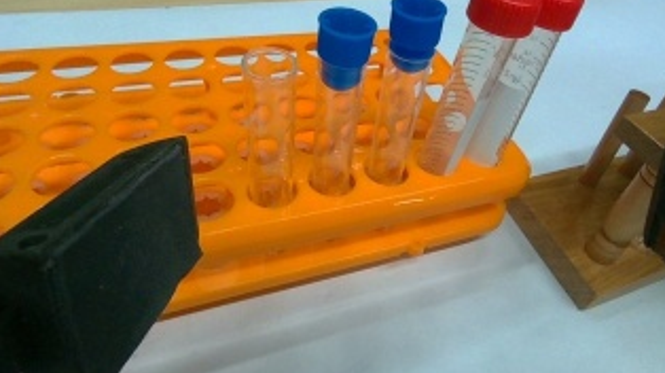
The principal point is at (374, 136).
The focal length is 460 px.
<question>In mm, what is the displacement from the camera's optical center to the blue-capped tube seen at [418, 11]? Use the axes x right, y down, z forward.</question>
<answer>(13, -37, 135)</answer>
